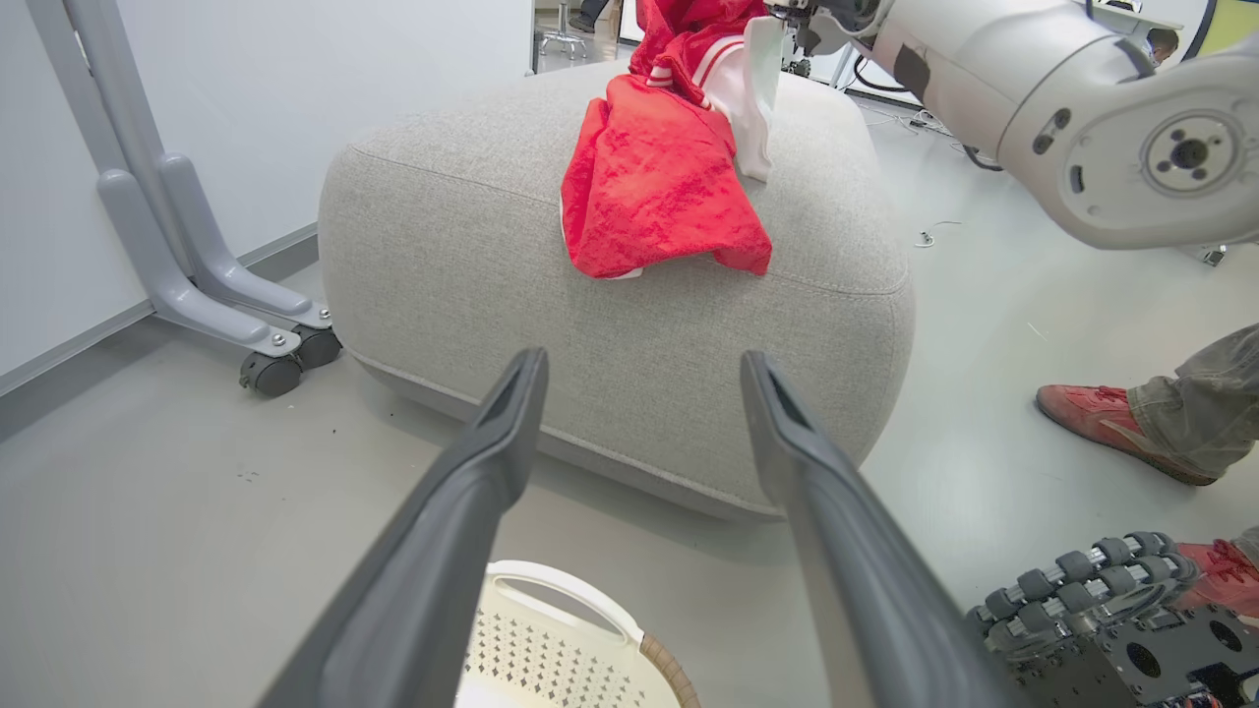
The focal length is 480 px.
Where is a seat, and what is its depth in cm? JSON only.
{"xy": [443, 226], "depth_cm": 39.4}
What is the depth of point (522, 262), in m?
0.38
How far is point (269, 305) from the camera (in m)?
0.62
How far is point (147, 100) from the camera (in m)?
0.51
